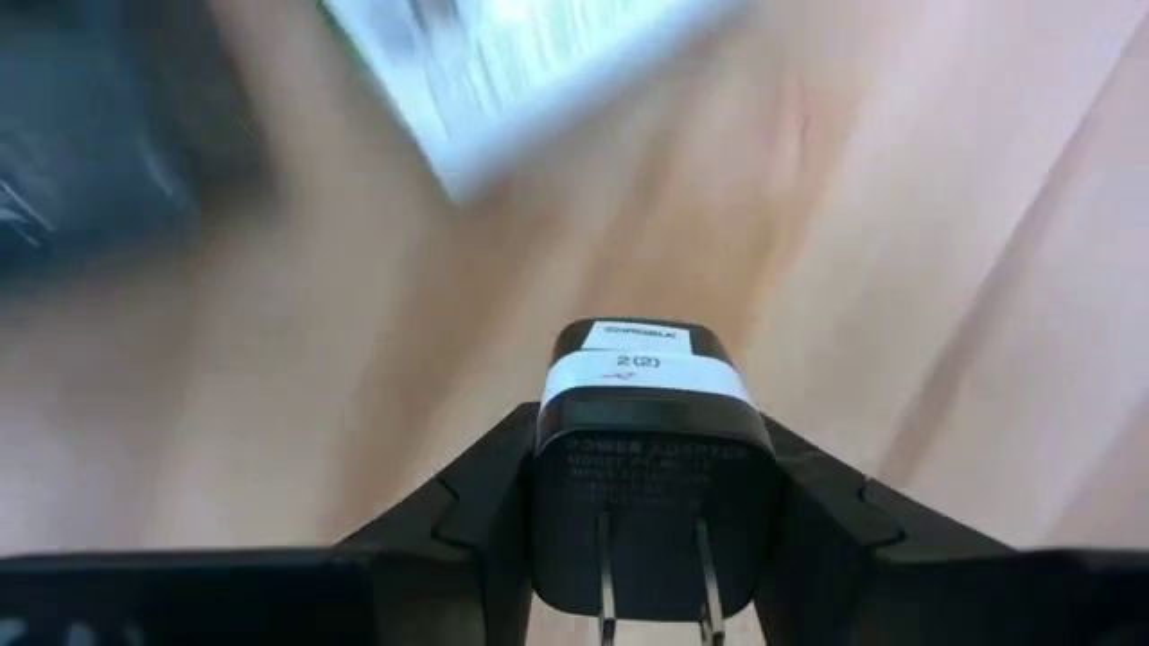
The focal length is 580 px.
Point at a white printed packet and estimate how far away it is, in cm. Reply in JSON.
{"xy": [492, 69], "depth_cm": 15.3}
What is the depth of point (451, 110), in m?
0.153
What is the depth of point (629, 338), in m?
0.095
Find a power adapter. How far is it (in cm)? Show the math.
Pixel: (652, 469)
Endpoints: (534, 479), (776, 483)
Size in the image = sqrt((776 - 534)^2 + (483 - 479)^2) = 242 px
True size ≈ 3.2 cm
Distance = focal length * true size / size in the image = 580 * 3.2 / 242 = 7.7 cm
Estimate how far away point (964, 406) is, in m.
0.168
